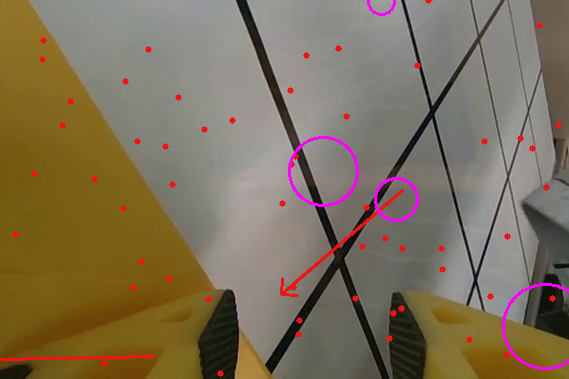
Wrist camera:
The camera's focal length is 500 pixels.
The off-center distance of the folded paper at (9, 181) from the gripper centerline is 4.7 centimetres to the left.
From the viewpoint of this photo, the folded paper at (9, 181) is 7.5 centimetres away.
